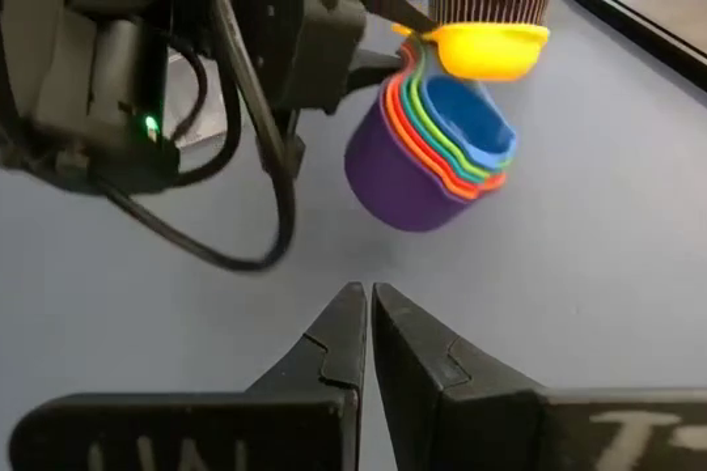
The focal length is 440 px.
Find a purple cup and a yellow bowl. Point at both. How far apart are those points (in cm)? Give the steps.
Purple cup: at (397, 187), depth: about 21.6 cm
Yellow bowl: at (487, 51), depth: about 20.6 cm
Difference across the image: about 7.7 cm
Depth difference = 21.6 - 20.6 = 1.0 cm
Straight-line distance = sqrt(difference across the image^2 + depth difference^2) = sqrt(7.7^2 + 1.0^2) = 7.8 cm
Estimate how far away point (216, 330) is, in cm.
25.3
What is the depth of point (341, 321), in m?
0.08
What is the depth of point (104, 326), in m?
0.26
